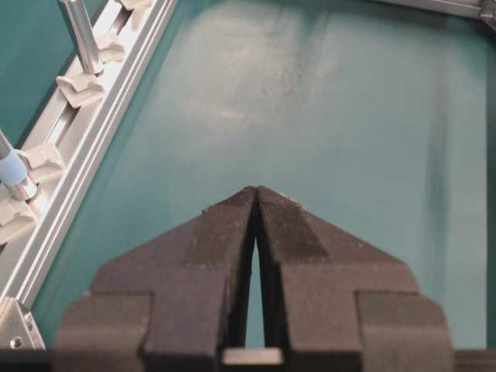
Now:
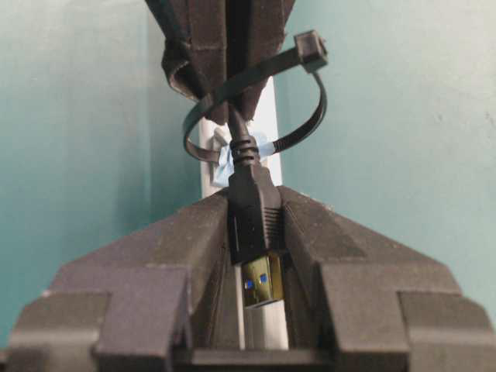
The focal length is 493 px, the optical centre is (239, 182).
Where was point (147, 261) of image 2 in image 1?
on the gripper
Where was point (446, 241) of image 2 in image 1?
out of view
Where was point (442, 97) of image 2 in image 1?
out of view
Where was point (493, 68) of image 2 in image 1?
out of view
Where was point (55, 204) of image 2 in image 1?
[413, 240]
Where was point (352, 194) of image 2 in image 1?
out of view
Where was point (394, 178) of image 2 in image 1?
out of view
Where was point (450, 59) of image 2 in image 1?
out of view
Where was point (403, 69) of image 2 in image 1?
out of view
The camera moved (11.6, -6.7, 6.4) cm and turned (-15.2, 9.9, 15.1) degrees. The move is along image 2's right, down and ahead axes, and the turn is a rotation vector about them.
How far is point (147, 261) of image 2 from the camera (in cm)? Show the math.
In image 1: it moves with the camera, so can't triangulate
Depth ≈ 8.3 cm
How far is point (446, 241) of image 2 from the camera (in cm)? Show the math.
In image 1: out of view, so can't triangulate
Depth ≈ 20.8 cm
